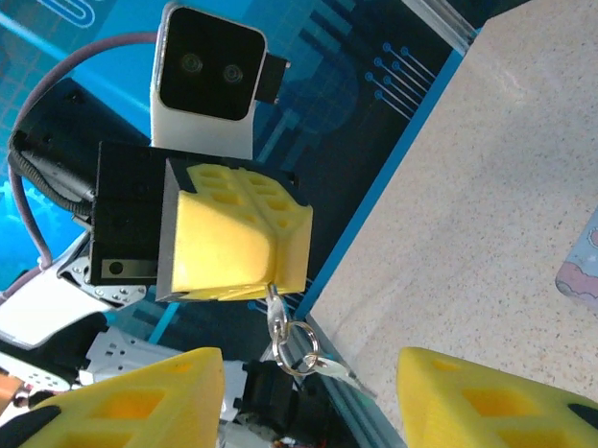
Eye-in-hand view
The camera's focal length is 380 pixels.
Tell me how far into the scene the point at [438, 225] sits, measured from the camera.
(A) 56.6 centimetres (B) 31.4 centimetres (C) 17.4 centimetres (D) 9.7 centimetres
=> A
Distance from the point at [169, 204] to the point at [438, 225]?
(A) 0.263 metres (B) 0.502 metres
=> B
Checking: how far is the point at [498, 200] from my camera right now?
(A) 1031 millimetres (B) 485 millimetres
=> B
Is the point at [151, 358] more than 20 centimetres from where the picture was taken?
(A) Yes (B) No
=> A
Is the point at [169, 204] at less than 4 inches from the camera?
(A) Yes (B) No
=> B
